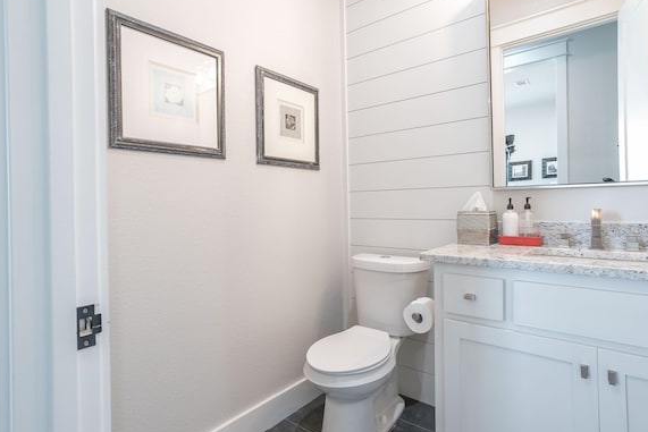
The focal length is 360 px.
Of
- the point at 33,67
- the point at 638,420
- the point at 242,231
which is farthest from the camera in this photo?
the point at 242,231

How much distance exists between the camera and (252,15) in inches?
65.8

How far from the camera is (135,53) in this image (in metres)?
1.25

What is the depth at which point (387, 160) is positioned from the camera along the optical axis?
2.08 metres

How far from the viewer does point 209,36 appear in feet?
4.89

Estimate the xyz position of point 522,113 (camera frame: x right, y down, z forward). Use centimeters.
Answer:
(91, -47, 166)

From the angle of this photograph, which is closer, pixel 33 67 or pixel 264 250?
pixel 33 67

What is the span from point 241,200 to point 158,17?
0.80 metres

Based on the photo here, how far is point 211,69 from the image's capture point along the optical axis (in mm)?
1497

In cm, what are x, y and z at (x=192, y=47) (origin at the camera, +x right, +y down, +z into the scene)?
(-54, -69, 142)

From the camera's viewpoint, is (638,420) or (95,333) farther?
(638,420)

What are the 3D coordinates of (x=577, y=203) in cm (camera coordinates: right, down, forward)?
(108, -5, 156)

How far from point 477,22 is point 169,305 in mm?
1923

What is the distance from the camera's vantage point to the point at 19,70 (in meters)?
0.48

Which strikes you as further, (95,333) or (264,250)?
(264,250)

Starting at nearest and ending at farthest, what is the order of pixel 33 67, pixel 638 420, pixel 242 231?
pixel 33 67
pixel 638 420
pixel 242 231

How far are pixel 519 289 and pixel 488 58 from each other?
1124 mm

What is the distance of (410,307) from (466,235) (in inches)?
17.0

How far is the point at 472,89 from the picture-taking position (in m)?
1.78

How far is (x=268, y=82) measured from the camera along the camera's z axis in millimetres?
1768

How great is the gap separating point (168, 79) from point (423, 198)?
1371 mm

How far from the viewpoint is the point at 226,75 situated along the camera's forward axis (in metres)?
1.57

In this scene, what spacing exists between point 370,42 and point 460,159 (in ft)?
2.97
